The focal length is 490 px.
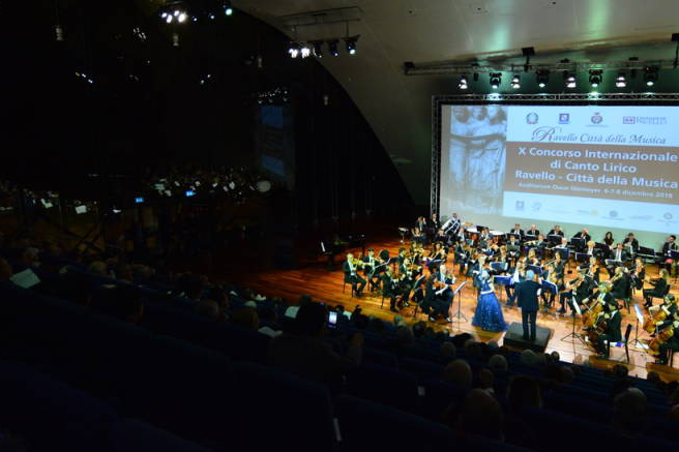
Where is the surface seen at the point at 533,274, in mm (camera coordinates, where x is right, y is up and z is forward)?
(3439, -845, 8301)

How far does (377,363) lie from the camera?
3909 millimetres

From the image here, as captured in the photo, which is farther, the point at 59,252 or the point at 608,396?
the point at 59,252

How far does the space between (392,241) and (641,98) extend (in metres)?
7.88

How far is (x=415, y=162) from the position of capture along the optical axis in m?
17.1

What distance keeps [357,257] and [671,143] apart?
836cm

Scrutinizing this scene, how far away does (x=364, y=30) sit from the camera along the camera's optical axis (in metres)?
12.0

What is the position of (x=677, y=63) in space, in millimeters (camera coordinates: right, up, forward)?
(7733, 3705, 10020)

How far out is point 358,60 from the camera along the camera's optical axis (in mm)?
14155

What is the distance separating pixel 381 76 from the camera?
47.5ft

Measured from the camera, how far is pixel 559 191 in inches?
503

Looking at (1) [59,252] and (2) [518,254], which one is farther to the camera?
(2) [518,254]

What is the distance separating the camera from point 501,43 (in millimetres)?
11178

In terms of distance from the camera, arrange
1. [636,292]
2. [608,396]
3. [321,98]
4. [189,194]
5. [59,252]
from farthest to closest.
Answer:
[321,98] > [189,194] > [636,292] > [59,252] > [608,396]

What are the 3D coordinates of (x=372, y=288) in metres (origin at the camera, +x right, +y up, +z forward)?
(0.75, -1.28, 10.42)

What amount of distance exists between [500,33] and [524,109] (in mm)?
3143

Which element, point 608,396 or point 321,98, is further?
point 321,98

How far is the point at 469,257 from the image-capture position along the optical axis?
11111 millimetres

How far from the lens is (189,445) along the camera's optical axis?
1.29 m

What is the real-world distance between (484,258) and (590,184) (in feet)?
16.1

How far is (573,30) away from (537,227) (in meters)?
5.66

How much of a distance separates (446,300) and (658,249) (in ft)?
23.1

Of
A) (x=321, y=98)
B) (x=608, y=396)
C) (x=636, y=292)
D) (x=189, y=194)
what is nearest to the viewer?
(x=608, y=396)
